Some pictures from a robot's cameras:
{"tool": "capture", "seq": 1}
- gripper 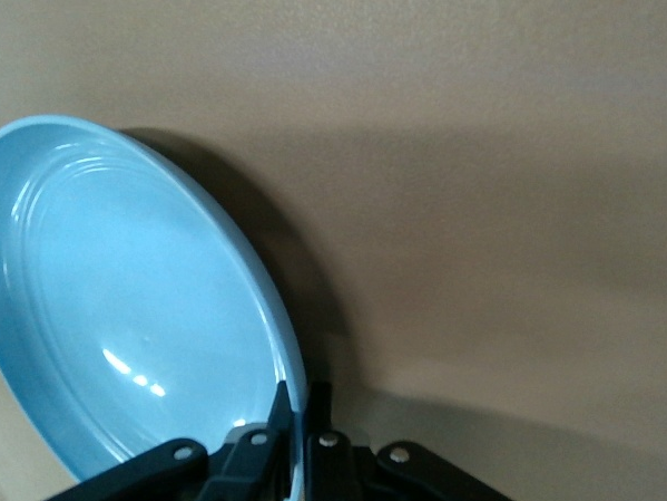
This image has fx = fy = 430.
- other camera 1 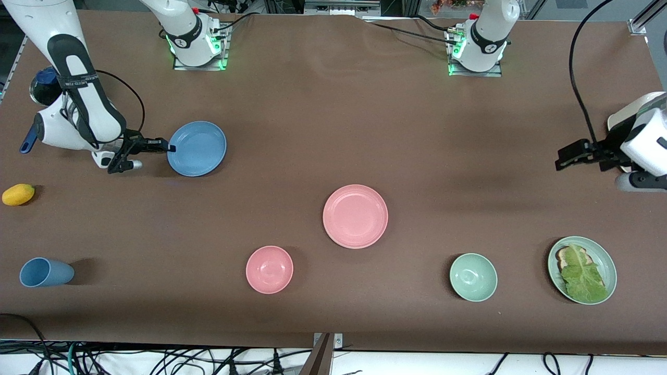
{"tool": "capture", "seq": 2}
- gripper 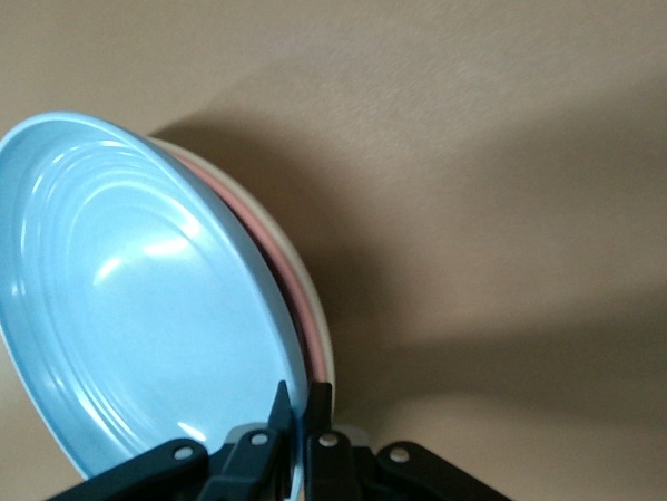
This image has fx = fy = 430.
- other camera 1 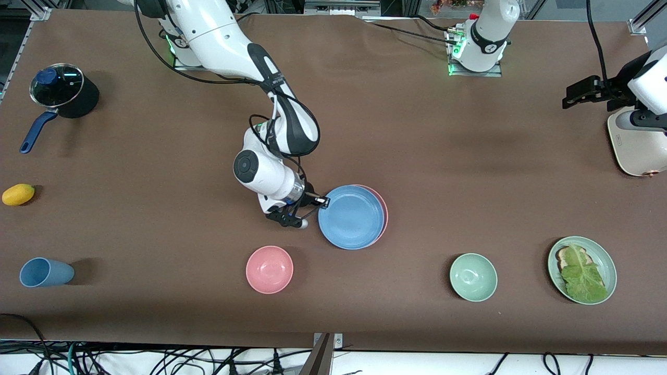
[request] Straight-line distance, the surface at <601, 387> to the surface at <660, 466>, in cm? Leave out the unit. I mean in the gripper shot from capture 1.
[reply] 2.7
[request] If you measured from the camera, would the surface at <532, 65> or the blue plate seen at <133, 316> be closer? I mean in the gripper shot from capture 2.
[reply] surface at <532, 65>
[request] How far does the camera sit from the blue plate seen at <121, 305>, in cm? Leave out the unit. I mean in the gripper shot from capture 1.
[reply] 20.2
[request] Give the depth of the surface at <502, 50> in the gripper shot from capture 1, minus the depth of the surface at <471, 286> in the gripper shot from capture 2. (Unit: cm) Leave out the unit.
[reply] -6.9
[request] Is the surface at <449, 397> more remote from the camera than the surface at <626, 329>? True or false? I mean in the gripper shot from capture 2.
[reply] True.
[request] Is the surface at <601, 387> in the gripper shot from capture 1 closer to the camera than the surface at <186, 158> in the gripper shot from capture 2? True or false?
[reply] True.
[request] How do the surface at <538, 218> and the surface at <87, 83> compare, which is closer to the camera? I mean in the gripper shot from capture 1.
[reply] surface at <538, 218>
